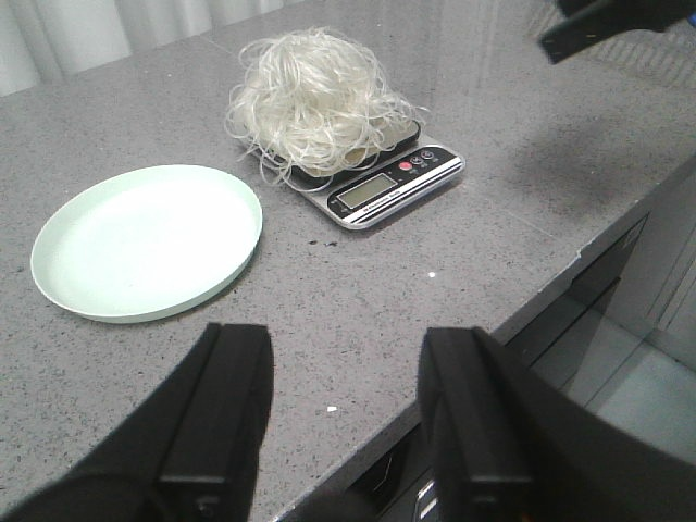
Tell me which of pixel (220, 179) and pixel (255, 365) is more distant from the lens.
=> Pixel (220, 179).
Does pixel (327, 82) sit beyond the 30cm mark from the camera? (Y/N)
=> Y.
Q: distance between pixel (255, 365) and pixel (557, 168)?
=> About 48.9cm.
Of pixel (563, 398) and pixel (12, 69), which lies nearer to the camera?
=> Pixel (563, 398).
Is the distance from the camera to pixel (557, 168) greater than the distance to pixel (296, 404)? (Y/N)
=> Y.
Say how far pixel (12, 69) is from pixel (220, 179).
=> About 38.0cm.
